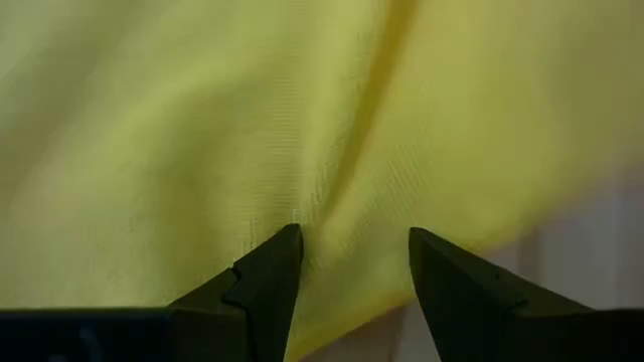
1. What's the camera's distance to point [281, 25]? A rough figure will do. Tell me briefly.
Maybe 11 cm.
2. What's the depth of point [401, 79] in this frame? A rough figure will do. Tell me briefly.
Roughly 11 cm from the viewpoint.
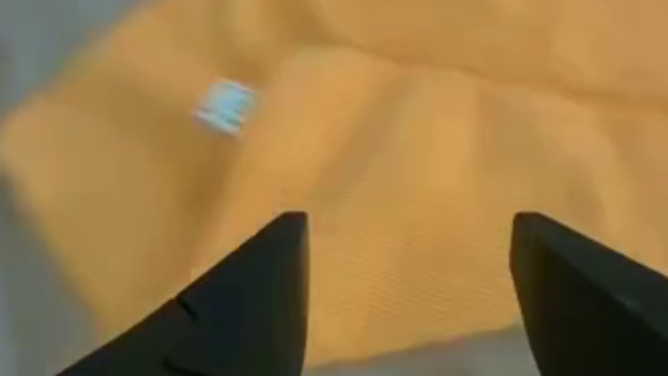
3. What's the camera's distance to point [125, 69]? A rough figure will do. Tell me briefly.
Maybe 29 cm.
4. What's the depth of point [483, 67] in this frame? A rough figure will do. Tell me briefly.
Roughly 25 cm from the viewpoint.
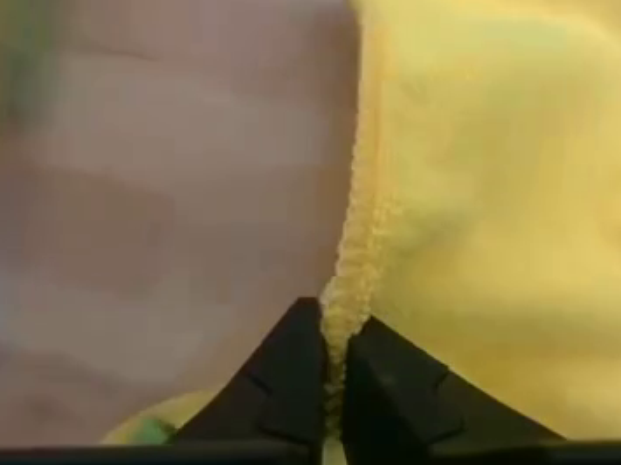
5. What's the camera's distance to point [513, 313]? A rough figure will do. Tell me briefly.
Maybe 18 cm.
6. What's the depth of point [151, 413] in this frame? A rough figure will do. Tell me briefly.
Roughly 22 cm from the viewpoint.
